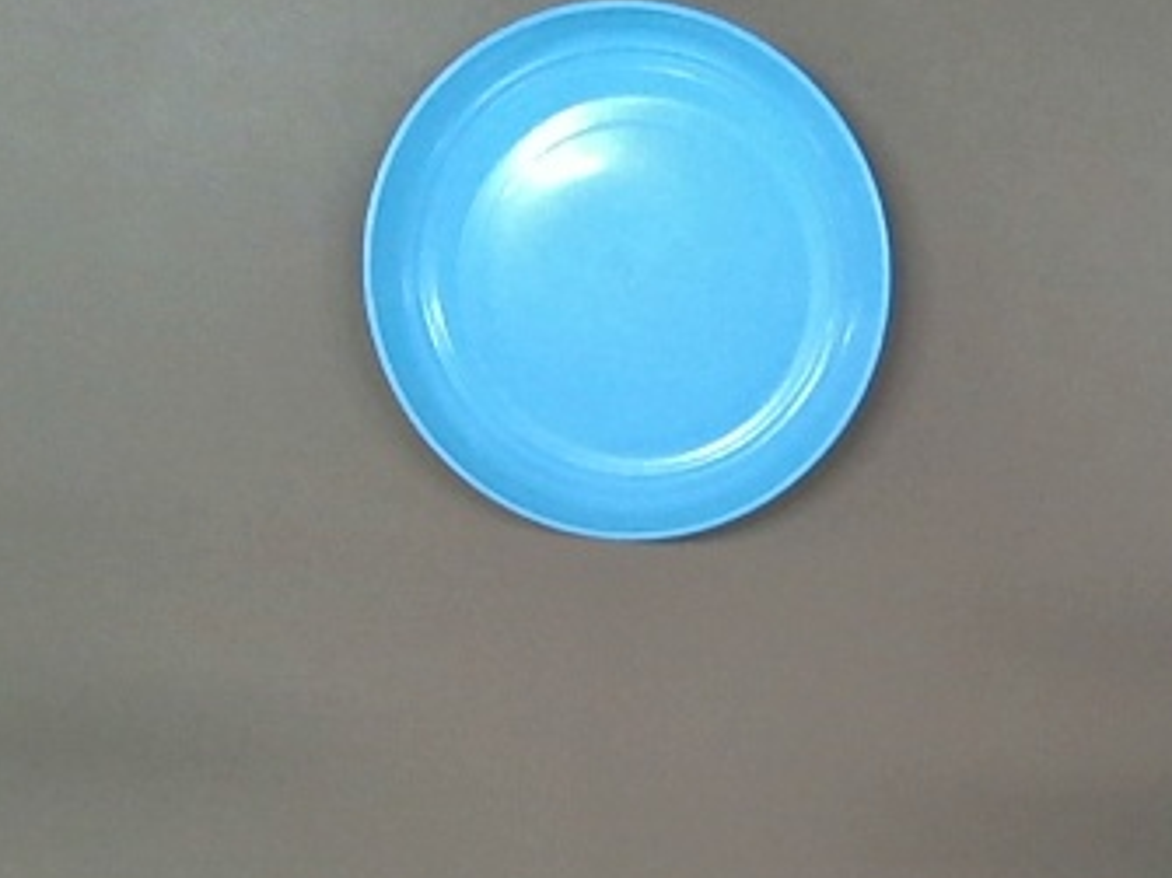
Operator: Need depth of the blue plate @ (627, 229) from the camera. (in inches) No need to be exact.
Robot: Approximately 21 in
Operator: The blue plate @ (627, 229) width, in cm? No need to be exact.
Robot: Approximately 20 cm
